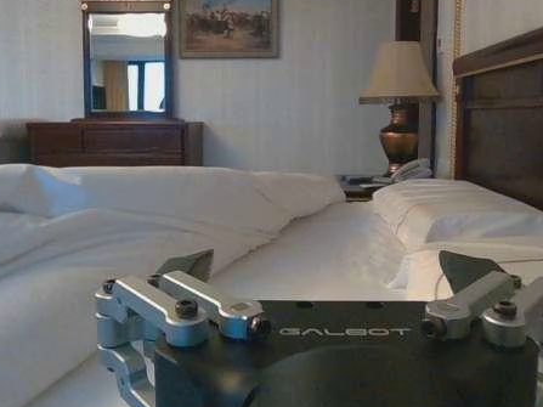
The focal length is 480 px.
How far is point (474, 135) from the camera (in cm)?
191.9
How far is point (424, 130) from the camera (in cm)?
271.1
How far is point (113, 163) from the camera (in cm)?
335.5
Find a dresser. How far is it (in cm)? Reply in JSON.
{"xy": [83, 141], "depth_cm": 334.9}
